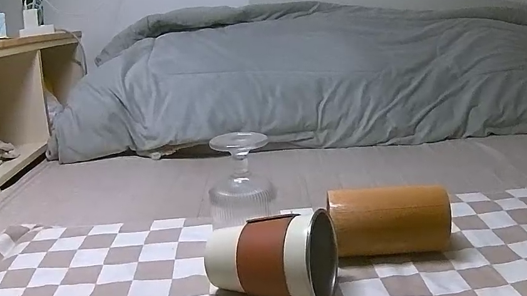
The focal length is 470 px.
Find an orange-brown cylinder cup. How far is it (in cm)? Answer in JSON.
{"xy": [390, 219], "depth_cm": 45.1}
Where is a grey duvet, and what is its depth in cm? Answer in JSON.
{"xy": [365, 77], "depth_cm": 116.8}
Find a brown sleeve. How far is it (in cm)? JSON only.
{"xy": [274, 265], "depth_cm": 37.6}
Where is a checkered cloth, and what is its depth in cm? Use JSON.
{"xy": [77, 284], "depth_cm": 42.5}
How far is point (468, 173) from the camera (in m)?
0.951
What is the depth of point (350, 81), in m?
1.157
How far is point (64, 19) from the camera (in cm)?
128.5
